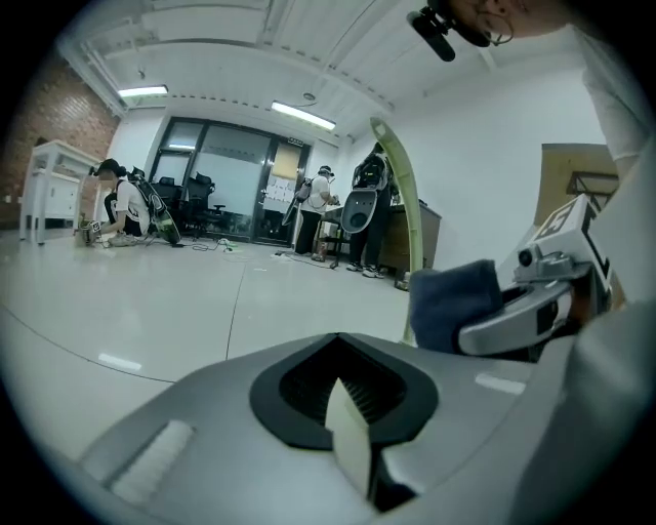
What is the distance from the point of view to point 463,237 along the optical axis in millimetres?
1215

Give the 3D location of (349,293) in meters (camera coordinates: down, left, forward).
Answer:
(0.176, -0.085, 0.792)

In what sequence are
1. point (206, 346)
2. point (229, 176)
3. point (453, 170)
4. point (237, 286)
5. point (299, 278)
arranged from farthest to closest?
point (229, 176) → point (453, 170) → point (299, 278) → point (237, 286) → point (206, 346)

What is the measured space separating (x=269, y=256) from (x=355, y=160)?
272.6 centimetres

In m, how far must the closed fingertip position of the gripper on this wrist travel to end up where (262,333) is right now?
0.312

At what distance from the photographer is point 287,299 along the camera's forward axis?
1.879 ft

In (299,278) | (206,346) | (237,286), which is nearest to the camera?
(206,346)

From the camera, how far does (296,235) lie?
130.01 inches

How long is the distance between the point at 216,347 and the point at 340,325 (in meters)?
0.331

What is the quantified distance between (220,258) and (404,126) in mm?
2981

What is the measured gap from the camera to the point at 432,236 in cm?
137.6

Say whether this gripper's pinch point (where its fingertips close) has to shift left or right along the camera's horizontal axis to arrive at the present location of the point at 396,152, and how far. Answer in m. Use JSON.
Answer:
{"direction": "right", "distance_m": 0.068}

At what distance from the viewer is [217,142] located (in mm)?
2384

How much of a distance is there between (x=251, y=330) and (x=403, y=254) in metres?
1.291

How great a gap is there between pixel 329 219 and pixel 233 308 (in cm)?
258.5

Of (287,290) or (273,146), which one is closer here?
(287,290)

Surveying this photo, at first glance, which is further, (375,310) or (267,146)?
(267,146)

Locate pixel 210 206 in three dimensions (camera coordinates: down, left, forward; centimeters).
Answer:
(-109.6, 250.1, 260.2)

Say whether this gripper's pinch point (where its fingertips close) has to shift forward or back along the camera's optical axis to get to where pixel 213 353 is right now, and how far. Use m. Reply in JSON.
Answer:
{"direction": "forward", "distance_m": 0.118}

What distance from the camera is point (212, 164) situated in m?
2.445

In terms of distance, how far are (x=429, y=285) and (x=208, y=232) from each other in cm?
364.8

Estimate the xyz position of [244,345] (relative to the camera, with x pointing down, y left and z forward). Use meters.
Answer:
(0.181, 0.188, 0.279)

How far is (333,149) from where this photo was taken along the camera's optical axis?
3263 millimetres

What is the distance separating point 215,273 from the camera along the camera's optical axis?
0.694 metres

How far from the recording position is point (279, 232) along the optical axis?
3333 millimetres

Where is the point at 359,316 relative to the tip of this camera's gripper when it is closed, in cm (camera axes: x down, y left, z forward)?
(15.0, -8.8, 42.6)

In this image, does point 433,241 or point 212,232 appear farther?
point 212,232
